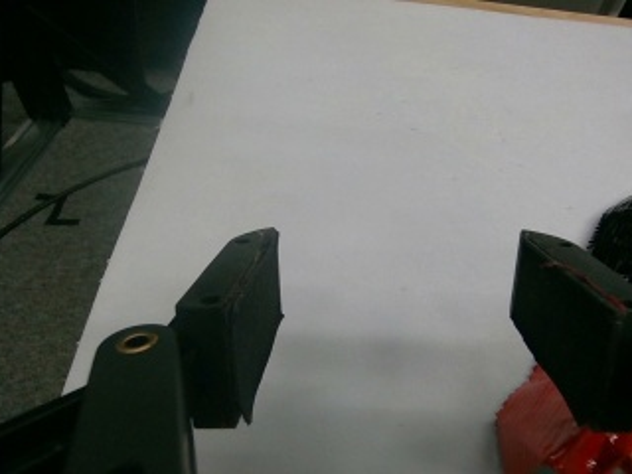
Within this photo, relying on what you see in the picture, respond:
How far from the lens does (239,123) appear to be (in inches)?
8.10

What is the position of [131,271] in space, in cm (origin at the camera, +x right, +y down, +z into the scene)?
(-6.0, 1.1, 14.6)

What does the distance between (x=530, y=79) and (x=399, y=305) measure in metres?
0.20

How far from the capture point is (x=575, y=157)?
0.20 metres

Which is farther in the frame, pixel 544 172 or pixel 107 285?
pixel 544 172

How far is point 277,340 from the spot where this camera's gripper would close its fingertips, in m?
0.04

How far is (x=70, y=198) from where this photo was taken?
108.4cm

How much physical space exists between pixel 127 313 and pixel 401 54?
221 millimetres

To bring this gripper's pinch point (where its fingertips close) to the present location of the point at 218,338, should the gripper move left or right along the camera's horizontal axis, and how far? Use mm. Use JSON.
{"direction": "left", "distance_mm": 35}

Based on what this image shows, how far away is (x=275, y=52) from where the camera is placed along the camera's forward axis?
0.26 m

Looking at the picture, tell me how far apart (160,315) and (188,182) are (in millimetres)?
61

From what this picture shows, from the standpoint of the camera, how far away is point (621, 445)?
7.0cm

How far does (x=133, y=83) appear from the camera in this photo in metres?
1.31

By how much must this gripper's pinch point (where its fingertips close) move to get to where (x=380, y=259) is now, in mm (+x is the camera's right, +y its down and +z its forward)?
(3, 1, 42)

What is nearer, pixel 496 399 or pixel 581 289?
pixel 581 289

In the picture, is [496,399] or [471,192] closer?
[496,399]

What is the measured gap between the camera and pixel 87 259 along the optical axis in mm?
966

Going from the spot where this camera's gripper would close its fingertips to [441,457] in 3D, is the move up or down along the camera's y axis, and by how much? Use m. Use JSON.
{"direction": "down", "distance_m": 0.051}

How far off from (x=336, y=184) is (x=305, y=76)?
0.298 ft

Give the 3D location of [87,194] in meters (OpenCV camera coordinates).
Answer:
(-0.551, -0.103, 1.093)

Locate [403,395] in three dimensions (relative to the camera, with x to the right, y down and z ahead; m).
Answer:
(0.025, 0.046, 0.121)

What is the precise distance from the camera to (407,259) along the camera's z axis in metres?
0.15

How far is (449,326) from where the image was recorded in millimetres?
137

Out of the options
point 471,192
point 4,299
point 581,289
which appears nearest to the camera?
point 581,289

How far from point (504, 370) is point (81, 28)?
137.2cm

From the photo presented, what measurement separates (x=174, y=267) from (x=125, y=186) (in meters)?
1.07

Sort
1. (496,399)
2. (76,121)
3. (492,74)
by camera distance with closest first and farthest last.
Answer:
(496,399)
(492,74)
(76,121)
